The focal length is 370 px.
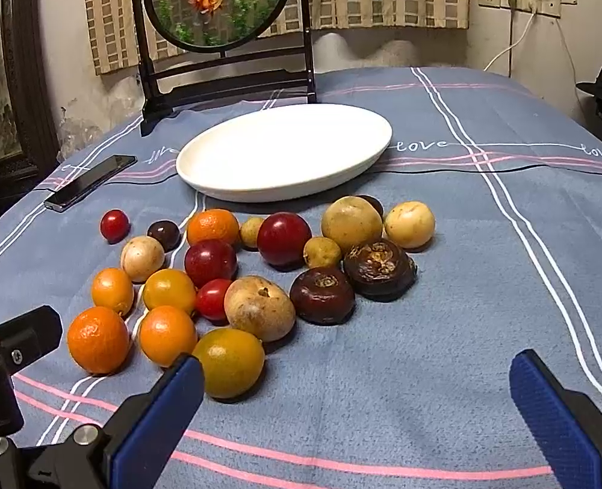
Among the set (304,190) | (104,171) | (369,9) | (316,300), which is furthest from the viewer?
(369,9)

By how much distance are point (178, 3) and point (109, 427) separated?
763 millimetres

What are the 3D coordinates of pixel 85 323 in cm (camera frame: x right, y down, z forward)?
(-14.3, 5.0, 21.0)

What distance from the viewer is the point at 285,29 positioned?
42.59 inches

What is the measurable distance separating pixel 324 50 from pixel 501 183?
1.099m

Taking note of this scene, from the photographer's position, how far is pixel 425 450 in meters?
0.142

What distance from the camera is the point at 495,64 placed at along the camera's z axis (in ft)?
3.599

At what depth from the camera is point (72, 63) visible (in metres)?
1.315

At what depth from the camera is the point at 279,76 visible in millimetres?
682

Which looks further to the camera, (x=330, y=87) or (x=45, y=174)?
(x=45, y=174)

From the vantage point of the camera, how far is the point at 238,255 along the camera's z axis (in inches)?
11.87

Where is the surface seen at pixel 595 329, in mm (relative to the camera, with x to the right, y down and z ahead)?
(183, 54, 175)

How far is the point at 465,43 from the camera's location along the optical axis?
3.604ft

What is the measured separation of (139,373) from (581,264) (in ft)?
1.069

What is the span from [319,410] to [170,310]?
108 mm

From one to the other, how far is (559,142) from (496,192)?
0.601 feet

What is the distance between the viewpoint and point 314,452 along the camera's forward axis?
0.496 feet

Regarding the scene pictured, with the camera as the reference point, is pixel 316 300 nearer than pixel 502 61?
Yes

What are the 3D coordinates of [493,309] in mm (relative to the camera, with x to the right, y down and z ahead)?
(121, 42, 210)

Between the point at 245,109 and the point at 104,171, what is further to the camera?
the point at 245,109

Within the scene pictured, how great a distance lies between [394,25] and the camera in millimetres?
1029

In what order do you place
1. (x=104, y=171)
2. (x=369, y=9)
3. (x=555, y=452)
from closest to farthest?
1. (x=555, y=452)
2. (x=104, y=171)
3. (x=369, y=9)

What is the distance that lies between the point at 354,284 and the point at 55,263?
1.059 feet
